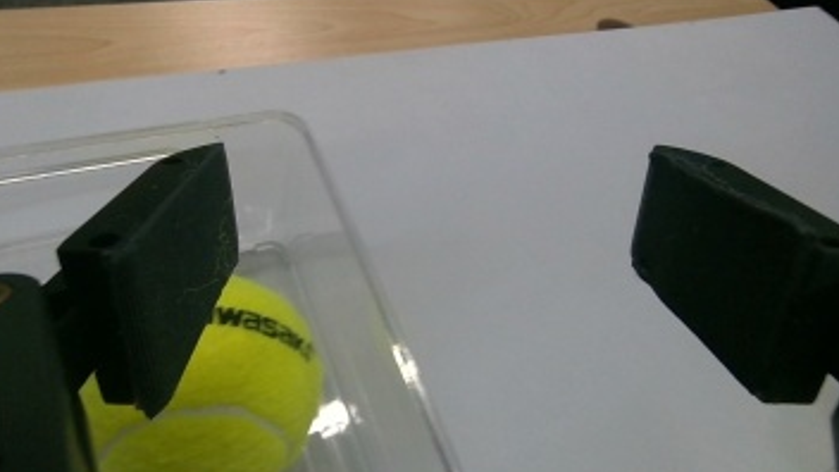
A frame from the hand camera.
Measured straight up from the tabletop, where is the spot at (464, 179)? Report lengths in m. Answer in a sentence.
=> The spot at (464, 179) is 0.000 m above the tabletop.
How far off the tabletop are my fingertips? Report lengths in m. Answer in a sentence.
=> To bring its tips level with the tabletop, the hand must descend 0.119 m.
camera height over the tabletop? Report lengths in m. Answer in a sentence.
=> The camera is 0.200 m above the tabletop.
